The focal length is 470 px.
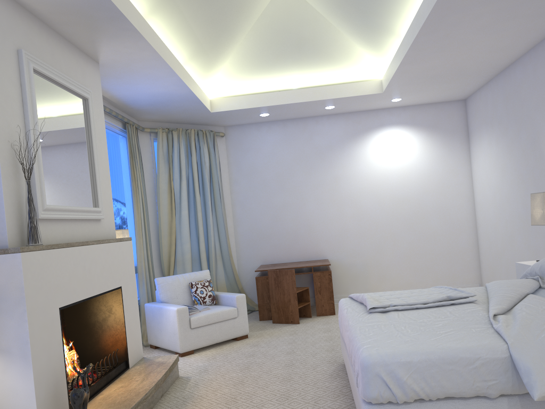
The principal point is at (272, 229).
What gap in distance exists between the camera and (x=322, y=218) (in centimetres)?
627

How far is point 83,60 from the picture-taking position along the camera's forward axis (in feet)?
11.2

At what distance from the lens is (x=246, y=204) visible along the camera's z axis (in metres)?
6.35

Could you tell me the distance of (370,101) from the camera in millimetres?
5745

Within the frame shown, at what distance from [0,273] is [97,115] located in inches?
64.9

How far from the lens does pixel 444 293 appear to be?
10.5 feet

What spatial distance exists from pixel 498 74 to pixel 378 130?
1588 mm

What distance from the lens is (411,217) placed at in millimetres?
6187

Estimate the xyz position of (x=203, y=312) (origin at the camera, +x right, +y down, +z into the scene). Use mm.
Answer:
(-658, 787, 4498)

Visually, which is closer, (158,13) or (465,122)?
(158,13)

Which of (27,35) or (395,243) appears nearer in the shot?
(27,35)

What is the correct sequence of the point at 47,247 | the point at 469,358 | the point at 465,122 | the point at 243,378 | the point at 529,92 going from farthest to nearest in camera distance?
the point at 465,122
the point at 529,92
the point at 243,378
the point at 47,247
the point at 469,358

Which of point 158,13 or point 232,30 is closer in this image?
point 158,13

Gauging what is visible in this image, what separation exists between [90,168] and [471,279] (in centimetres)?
491

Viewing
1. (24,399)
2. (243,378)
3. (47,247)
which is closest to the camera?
(24,399)

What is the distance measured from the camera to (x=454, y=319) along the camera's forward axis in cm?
254

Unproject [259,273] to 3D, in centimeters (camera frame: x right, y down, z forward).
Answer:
(-16, 55, 598)

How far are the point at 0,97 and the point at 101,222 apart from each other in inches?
48.1

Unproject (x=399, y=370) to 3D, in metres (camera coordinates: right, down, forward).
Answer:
(0.56, 0.62, 2.07)

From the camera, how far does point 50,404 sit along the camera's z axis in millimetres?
2430

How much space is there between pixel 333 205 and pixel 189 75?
2627 millimetres

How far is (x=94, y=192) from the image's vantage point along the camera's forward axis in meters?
3.36

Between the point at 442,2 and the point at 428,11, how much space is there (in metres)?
0.18
